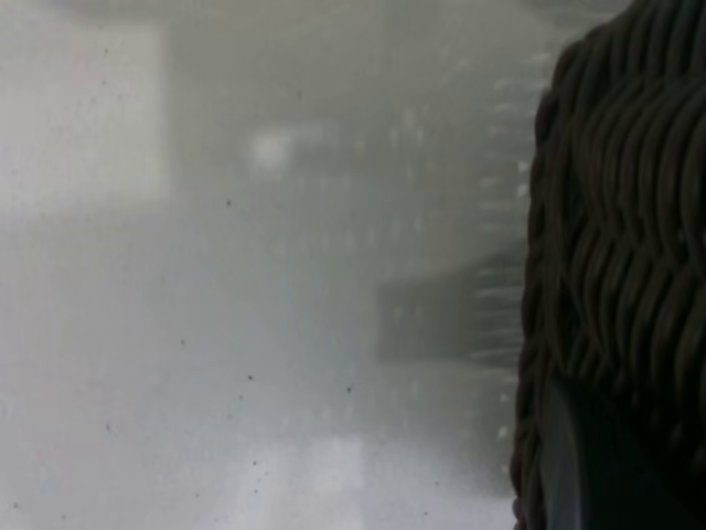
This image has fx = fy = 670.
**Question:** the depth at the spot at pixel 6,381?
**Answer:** 153 mm

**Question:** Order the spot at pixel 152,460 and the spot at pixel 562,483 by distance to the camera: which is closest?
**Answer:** The spot at pixel 562,483

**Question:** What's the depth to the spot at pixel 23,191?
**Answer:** 142 mm

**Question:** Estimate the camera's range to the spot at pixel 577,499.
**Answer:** 86 mm

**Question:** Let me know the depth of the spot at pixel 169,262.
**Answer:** 155 mm

